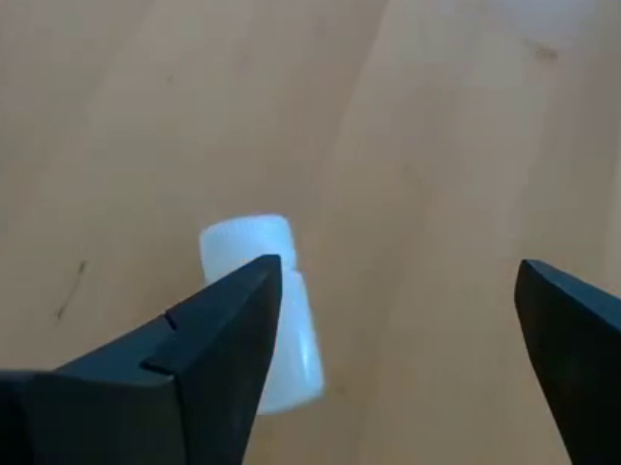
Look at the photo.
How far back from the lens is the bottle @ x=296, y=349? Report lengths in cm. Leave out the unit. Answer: 16.8
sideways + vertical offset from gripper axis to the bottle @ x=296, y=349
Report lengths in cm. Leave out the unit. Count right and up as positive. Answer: (-3.0, -5.2)
